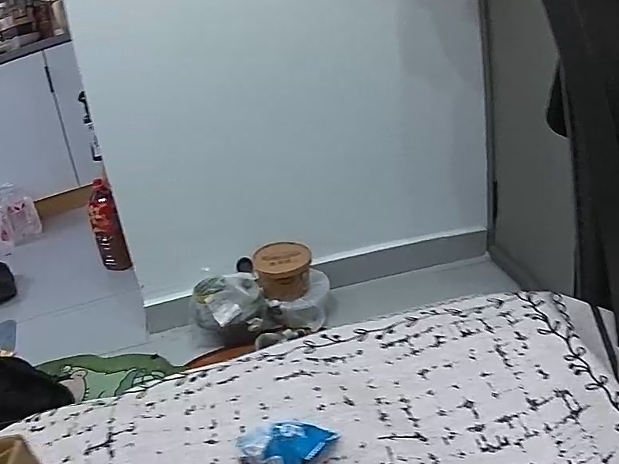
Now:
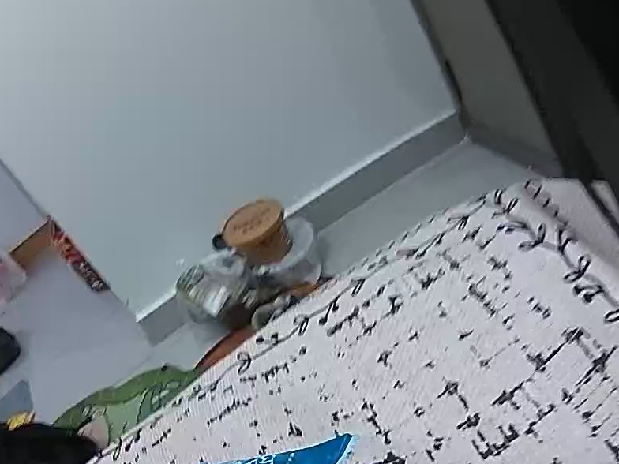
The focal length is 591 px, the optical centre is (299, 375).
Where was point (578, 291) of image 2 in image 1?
[572, 367]
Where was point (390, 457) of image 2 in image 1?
[417, 434]
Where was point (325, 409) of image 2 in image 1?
[372, 394]
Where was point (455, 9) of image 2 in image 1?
[521, 141]
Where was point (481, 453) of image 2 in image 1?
[481, 448]
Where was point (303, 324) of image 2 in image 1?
[363, 335]
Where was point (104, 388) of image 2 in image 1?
[90, 355]
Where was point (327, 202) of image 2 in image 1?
[350, 266]
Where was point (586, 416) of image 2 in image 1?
[558, 443]
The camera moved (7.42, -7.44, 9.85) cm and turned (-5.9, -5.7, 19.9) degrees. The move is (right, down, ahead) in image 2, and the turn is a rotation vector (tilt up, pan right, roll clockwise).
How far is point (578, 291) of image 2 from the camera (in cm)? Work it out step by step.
In image 1: (572, 367)
Lens distortion: too large to triangulate
Estimated depth ~ 25.8 cm
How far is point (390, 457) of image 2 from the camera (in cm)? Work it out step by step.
In image 1: (417, 434)
Lens distortion: small
Corrected for the turn = (417, 434) rotated by (5.9, 5.7, -19.9) degrees = (481, 320)
Parallax in y = 320 - 457 = -137 px
Pixels from centre = 320 - 375 = -55 px
Depth = (focal length * move down - pixels from centre * move ahead) / parallax = (591 * (-7.44) - (-55) * 9.85) / (-137) = (-4397.04 - (-541.75)) / (-137) = -3855.29 / (-137) = 28.1 cm
